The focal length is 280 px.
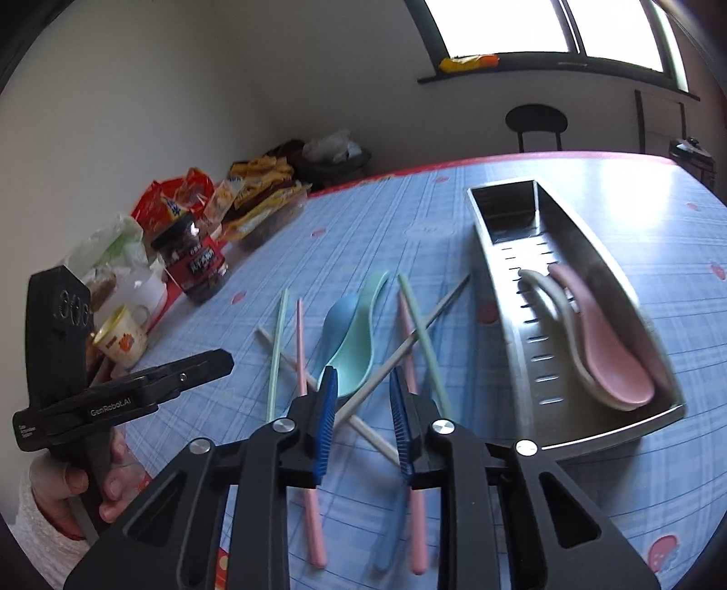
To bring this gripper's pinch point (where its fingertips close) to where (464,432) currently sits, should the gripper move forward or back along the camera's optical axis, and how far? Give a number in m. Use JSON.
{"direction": "back", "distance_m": 0.056}

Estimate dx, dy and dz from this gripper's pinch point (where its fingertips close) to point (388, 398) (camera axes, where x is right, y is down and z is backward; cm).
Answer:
(1.7, 2.9, -5.2)

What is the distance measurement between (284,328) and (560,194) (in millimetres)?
382

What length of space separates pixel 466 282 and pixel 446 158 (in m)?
1.088

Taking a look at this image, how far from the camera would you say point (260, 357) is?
10.28 inches

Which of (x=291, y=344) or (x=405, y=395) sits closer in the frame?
(x=405, y=395)

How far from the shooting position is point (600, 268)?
144 millimetres

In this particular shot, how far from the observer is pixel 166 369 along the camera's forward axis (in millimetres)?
136

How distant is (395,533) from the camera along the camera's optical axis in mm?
112

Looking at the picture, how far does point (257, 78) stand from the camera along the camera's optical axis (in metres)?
1.004

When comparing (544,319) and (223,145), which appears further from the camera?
(223,145)

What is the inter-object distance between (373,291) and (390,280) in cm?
4.2

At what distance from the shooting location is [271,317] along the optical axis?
30.7cm

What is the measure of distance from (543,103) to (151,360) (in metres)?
1.477

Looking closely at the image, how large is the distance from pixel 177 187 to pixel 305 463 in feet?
3.060

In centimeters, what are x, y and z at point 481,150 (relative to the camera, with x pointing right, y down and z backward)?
(51.7, -65.4, -100.2)

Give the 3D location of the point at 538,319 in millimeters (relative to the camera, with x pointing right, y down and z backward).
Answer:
(131, 13, -177)

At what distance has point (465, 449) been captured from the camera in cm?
6.6

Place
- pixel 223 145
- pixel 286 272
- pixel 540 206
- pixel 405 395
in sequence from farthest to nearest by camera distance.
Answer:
1. pixel 223 145
2. pixel 286 272
3. pixel 540 206
4. pixel 405 395

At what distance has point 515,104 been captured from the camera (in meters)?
0.802

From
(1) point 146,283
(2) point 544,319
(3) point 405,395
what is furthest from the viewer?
(1) point 146,283

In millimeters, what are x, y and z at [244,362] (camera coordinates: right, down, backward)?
(-120, 62, -265)

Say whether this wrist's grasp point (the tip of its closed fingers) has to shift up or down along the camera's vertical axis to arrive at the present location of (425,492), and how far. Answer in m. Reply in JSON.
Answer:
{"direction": "down", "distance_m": 0.068}

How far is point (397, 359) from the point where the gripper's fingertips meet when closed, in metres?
0.062

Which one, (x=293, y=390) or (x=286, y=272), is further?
(x=286, y=272)

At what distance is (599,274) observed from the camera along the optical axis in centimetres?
14.8

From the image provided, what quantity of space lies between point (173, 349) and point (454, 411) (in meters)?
0.390
